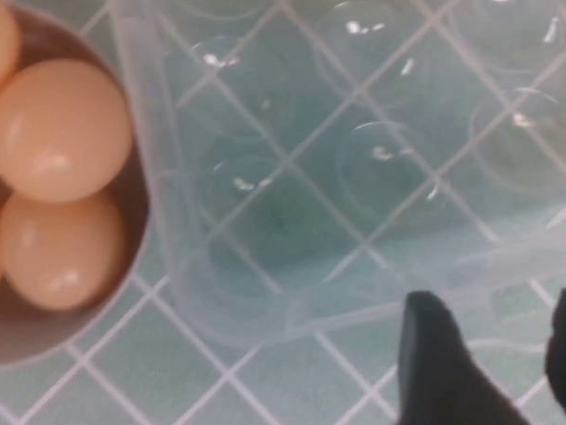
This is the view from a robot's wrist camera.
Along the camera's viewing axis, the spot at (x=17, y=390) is 0.249m out.
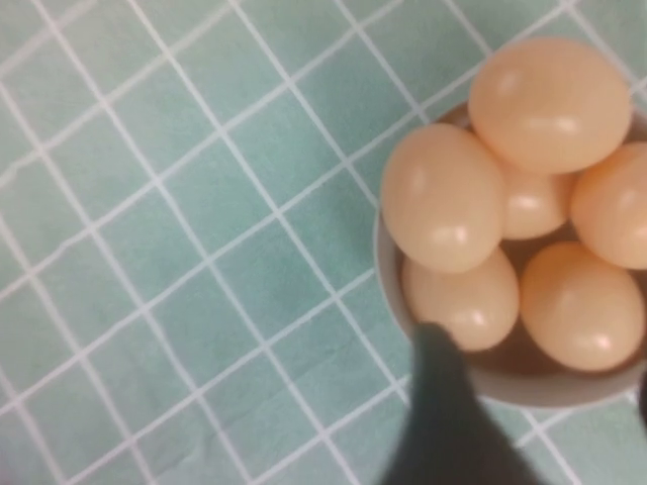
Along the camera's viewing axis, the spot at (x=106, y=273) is 0.305m out.
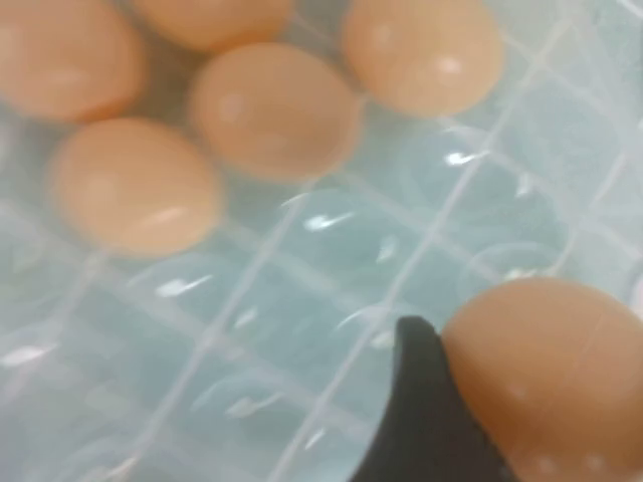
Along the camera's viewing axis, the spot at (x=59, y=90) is 0.187m out.
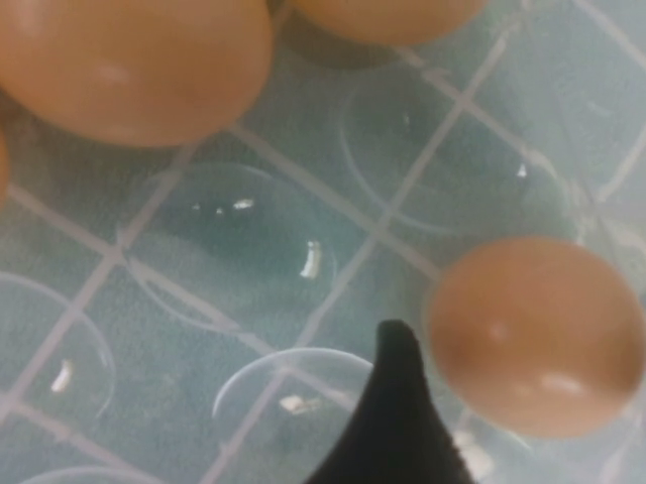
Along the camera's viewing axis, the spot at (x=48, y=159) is 0.140m out.
